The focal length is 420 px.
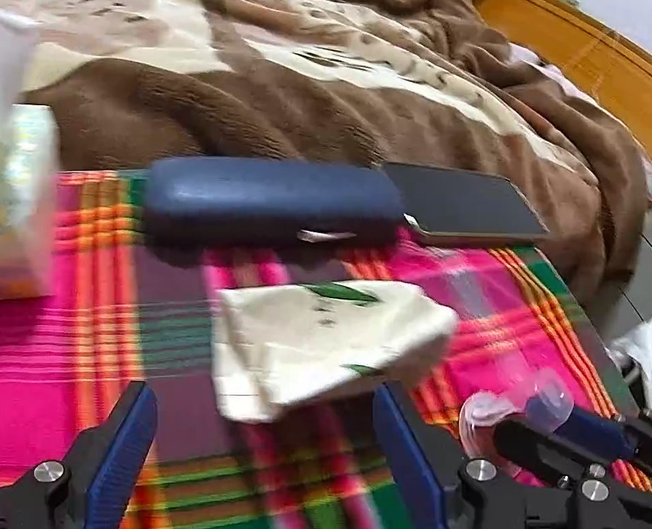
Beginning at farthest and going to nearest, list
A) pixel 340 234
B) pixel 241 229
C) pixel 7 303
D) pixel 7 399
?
pixel 340 234, pixel 241 229, pixel 7 303, pixel 7 399

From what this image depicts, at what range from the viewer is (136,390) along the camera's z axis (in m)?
0.103

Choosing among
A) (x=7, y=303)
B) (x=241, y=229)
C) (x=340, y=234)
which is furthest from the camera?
(x=340, y=234)

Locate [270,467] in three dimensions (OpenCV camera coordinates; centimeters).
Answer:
(-1.9, 7.4, 14.0)

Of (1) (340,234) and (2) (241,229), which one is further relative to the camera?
(1) (340,234)

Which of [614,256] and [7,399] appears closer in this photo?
[7,399]

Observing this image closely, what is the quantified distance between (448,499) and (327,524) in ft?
0.263

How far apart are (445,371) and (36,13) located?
2.780 feet

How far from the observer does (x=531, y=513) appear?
0.069 meters

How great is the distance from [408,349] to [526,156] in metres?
0.598

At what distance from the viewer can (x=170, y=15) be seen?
2.057ft

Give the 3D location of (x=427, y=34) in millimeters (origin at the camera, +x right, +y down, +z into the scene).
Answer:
(337, -708, 1135)

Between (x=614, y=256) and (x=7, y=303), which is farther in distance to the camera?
(x=614, y=256)

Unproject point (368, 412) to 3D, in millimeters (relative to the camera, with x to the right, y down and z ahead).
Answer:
(19, 62, 169)

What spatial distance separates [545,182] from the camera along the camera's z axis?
632 millimetres

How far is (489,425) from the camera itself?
0.157 m

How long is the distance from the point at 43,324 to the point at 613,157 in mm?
938

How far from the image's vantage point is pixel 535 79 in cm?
89.1

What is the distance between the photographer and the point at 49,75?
35.7cm

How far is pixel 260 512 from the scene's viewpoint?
127mm

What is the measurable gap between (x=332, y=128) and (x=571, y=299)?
28.1 centimetres

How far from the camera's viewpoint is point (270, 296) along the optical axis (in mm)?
167

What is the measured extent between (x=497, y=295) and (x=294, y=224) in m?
0.140
